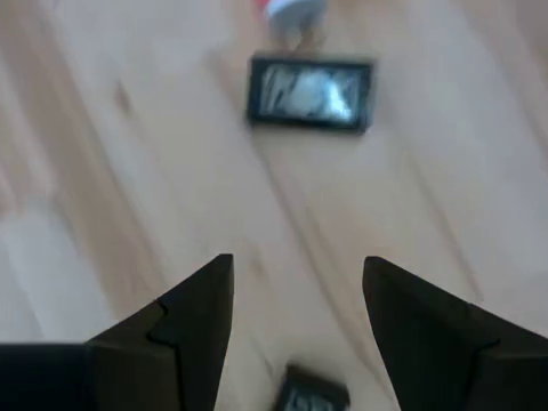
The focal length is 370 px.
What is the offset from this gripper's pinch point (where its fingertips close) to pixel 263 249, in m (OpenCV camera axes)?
(-0.014, 0.005, 0.091)

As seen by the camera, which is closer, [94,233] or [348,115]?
[348,115]

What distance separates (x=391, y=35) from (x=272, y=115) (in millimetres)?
76

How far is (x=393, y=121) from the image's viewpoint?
0.20m

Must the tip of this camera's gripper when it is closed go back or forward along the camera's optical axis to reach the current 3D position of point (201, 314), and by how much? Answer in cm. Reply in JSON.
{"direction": "back", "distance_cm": 4.0}

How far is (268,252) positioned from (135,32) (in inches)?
5.63

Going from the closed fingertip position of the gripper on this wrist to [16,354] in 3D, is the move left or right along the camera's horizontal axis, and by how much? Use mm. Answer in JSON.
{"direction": "left", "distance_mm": 32}

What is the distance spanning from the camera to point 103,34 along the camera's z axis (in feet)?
0.67

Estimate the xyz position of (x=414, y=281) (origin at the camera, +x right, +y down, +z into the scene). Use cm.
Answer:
(3.3, 1.8, 8.7)

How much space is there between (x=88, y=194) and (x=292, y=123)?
4.76 inches

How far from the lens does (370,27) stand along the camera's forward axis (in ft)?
0.64

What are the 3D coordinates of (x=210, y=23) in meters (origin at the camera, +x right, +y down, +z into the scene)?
(-0.035, -0.099, 0.201)

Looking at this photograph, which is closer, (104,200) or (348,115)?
(348,115)

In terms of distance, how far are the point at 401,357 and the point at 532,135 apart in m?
0.17

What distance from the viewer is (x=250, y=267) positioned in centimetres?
20.0

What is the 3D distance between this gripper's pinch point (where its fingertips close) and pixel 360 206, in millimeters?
96

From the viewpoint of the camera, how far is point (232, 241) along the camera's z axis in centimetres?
20.1

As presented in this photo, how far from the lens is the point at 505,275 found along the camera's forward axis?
19.2cm

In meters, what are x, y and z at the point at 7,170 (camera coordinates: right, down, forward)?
(-0.155, -0.020, 0.210)

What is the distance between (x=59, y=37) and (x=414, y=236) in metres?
0.23

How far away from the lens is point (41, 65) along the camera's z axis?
20.8cm

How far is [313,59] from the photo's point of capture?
7.22 inches

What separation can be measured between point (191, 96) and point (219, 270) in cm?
13.7

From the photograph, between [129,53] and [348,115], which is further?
[129,53]

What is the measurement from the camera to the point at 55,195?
208mm
